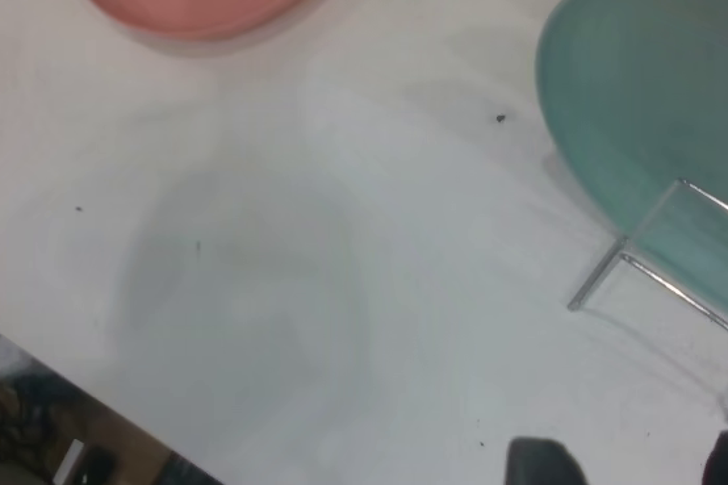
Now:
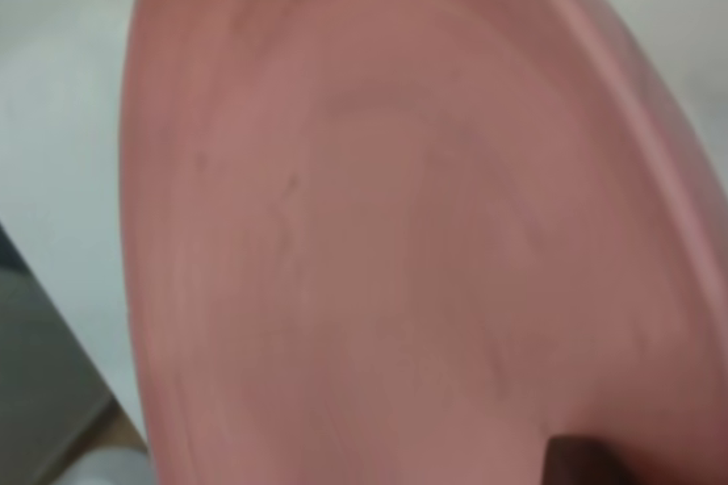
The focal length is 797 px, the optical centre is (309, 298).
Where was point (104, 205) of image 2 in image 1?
[39, 269]
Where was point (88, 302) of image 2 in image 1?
[45, 337]
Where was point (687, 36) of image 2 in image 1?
[380, 64]
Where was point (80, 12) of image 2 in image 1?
out of view
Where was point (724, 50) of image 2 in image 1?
[402, 66]
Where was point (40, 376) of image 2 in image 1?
out of view
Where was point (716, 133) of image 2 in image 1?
[412, 110]
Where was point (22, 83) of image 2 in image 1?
out of view
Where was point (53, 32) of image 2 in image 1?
out of view
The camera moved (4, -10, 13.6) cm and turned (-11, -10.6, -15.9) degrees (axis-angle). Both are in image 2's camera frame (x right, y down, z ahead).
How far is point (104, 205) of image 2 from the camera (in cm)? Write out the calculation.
Same point in image 1: (39, 269)
Lens distortion: small
Corrected for the turn = (39, 269) rotated by (11, 10.6, 15.9) degrees = (227, 66)
Parallax in y = 66 - 205 = -139 px
Pixels from centre = 66 - 298 = -232 px
Depth = (focal length · move down - pixels from centre · move ahead) / parallax = (797 · (-10) - (-232) · 13.6) / (-139) = (-7970 - (-3155.2)) / (-139) = -4814.8 / (-139) = 34.6 cm
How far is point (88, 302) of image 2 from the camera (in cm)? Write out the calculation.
Same point in image 1: (45, 337)
Lens distortion: small
Corrected for the turn = (45, 337) rotated by (11, 10.6, 15.9) degrees = (217, 134)
Parallax in y = 134 - 302 = -168 px
Pixels from centre = 134 - 298 = -164 px
Depth = (focal length · move down - pixels from centre · move ahead) / parallax = (797 · (-10) - (-164) · 13.6) / (-168) = (-7970 - (-2230.4)) / (-168) = -5739.6 / (-168) = 34.2 cm
